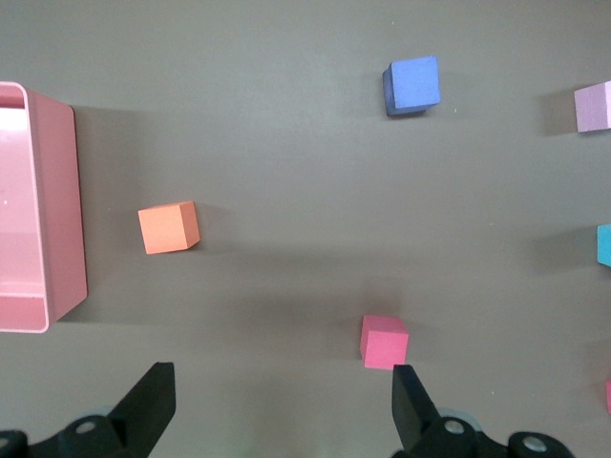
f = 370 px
**Question:** What's the length of the vector from the spot at pixel column 227, row 105 to the spot at pixel column 477, row 312, in m? Reply in plain English.
**Answer:** Estimated: 0.500 m.

**Question:** What's the as-the-crow-flies distance from the spot at pixel column 366, row 301 to the spot at pixel column 22, row 338, in m? Reply in plain English.
**Answer:** ~0.569 m

**Question:** Find the real distance, not the image one, between the spot at pixel column 119, row 385 and the spot at pixel column 197, row 394. (Unit: m) Reply in plain English.
**Answer:** About 0.132 m.

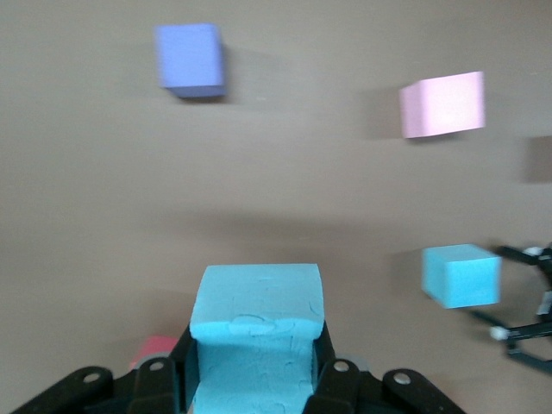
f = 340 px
**Question:** What's the length of the vector from the spot at pixel column 354, row 325 to the spot at pixel column 128, row 86, in m? Reply in plain English.
**Answer:** Estimated: 0.418 m.

**Question:** What's the as-the-crow-flies distance from the spot at pixel column 121, row 152 to the spot at pixel column 429, row 180, in m? Reply in plain English.
**Answer:** ~0.384 m

**Question:** Find the real distance, not the image one, between the spot at pixel column 509, row 214 and the spot at pixel column 191, row 181. (Unit: m) Reply in plain English.
**Answer:** About 0.415 m.

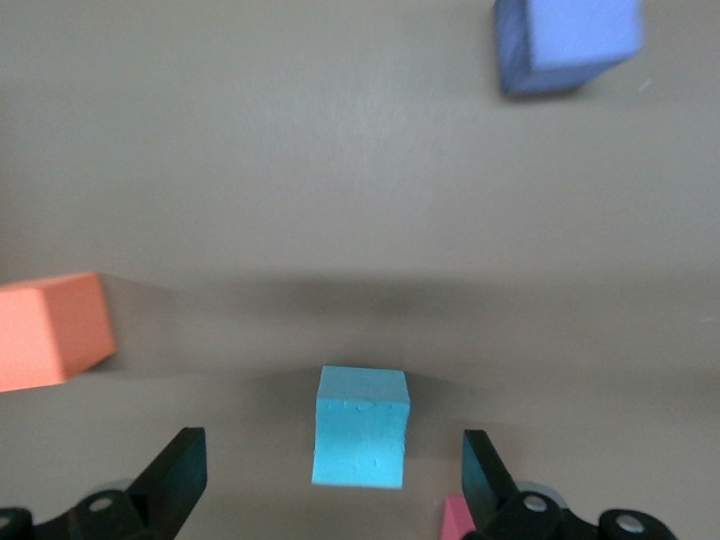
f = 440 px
**Question:** What's the length of the vector from the spot at pixel column 471, row 125 to the spot at pixel column 377, row 363, in m? Reply in plain English.
**Answer:** Estimated: 0.185 m.

**Question:** What's the as-the-crow-flies distance from the spot at pixel column 61, row 342 to the spot at pixel column 273, row 190, in m? Reply in plain English.
**Answer:** ~0.166 m

**Question:** Find the real distance, not the image one, between the spot at pixel column 249, row 60 and the spot at pixel column 583, row 433. (Unit: m) Reply in plain English.
**Answer:** About 0.371 m.

